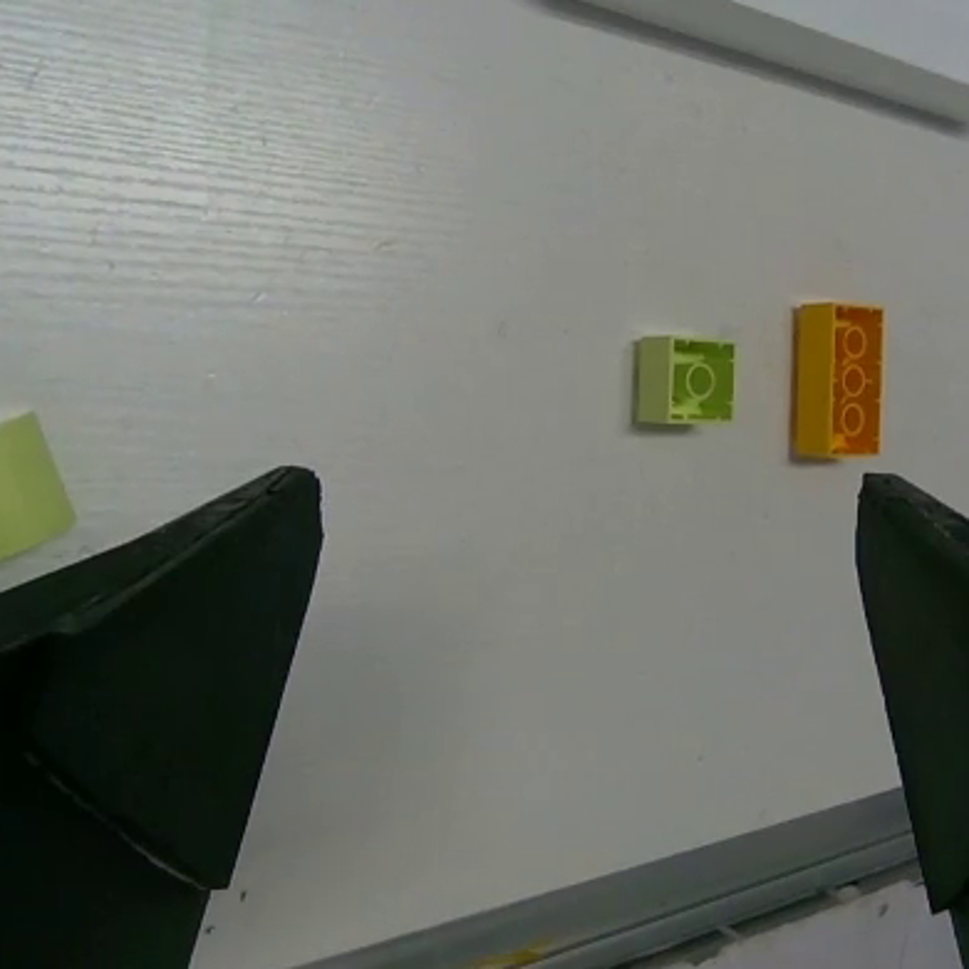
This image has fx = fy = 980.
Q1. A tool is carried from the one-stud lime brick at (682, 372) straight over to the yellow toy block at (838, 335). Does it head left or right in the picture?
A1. Right

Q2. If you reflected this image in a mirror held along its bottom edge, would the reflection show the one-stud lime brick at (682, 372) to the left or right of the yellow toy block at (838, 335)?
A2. Left

